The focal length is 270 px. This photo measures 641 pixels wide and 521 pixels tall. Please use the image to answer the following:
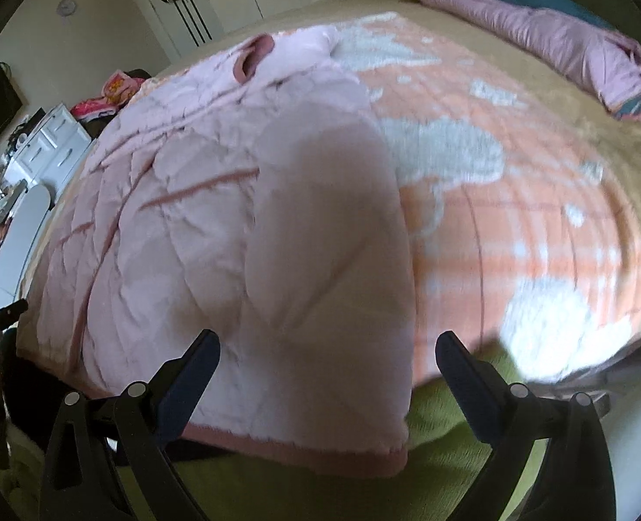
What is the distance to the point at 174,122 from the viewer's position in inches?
12.16

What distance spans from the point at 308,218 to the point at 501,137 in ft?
0.581

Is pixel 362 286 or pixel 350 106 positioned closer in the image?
pixel 362 286

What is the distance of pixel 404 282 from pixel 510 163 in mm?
134

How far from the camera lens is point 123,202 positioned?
23.7cm

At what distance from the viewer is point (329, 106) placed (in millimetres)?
184

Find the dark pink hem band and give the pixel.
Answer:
(295, 444)

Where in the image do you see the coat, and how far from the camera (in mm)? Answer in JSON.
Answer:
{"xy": [252, 217], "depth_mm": 154}

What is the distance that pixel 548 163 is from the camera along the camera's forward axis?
142mm

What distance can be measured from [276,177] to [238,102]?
0.210m

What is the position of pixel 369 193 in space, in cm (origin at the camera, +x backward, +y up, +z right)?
(-13.8, 3.6, 2.6)

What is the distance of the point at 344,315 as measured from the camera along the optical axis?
0.116 metres

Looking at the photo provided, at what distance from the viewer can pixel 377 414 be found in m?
0.098

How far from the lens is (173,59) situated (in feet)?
7.486

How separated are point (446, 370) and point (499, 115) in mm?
236

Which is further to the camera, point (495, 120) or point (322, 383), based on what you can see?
point (495, 120)

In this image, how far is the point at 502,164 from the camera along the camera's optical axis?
152mm

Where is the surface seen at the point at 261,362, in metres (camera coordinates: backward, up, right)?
(-0.119, -0.048, -0.028)

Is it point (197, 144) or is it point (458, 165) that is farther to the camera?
point (197, 144)
